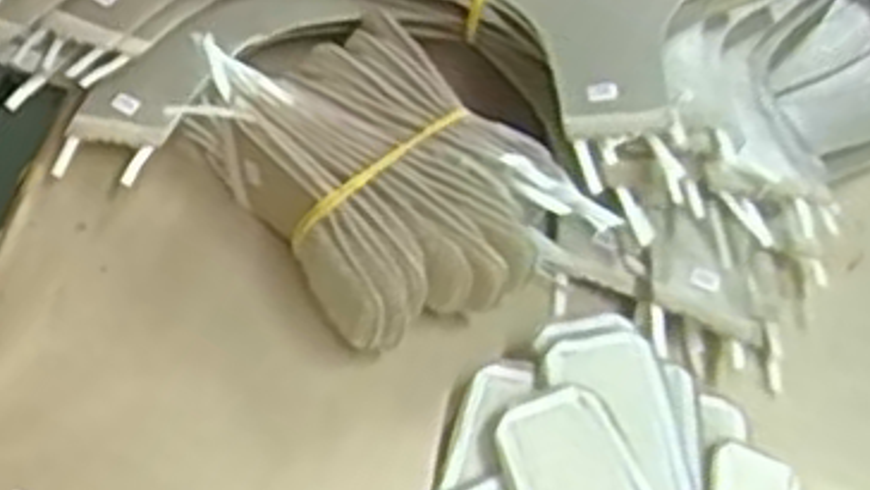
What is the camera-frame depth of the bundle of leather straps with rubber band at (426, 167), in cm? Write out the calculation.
Opposite edges: (202, 39), (418, 323)
True size across the view ~ 9.7 cm
Size in pixels = sqrt((418 - 202)**2 + (323 - 39)**2) = 357 px
Focal length ~ 1370 px
Depth = focal length * true size / size in pixels = 1370 * 9.7 / 357 = 37.2 cm
